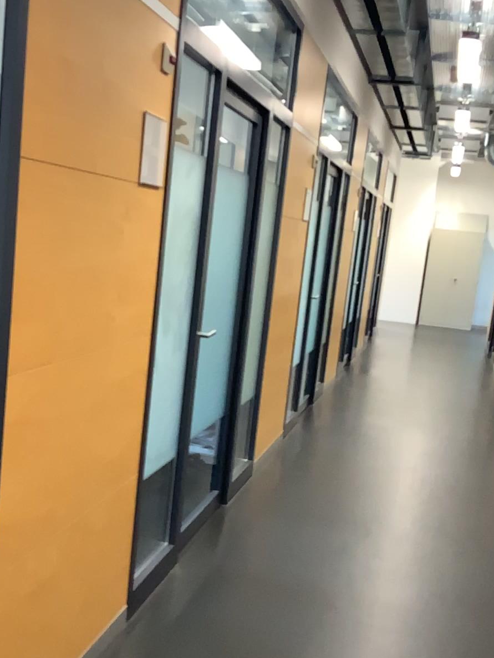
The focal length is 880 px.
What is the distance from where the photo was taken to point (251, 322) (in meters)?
4.73

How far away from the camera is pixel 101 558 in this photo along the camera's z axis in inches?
111

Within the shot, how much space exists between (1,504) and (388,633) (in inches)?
71.7

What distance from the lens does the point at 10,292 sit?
2.01m

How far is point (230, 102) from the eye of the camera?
4066 mm

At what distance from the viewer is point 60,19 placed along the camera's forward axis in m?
2.11

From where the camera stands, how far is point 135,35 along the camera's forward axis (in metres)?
2.58

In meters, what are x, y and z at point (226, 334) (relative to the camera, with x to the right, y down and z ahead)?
(-0.10, 0.03, 4.31)

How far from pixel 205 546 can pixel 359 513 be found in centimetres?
105

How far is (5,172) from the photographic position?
1.95 m

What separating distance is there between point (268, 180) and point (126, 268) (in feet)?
7.22

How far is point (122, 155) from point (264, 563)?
206 centimetres

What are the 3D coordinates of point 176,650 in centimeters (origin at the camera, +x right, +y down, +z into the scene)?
(-24, 112, 299)

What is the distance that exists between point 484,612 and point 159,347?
175 centimetres

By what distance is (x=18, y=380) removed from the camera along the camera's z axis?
6.93 ft

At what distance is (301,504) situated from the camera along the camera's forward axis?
4.72m

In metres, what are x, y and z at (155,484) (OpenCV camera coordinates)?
(-0.35, 0.60, 3.37)
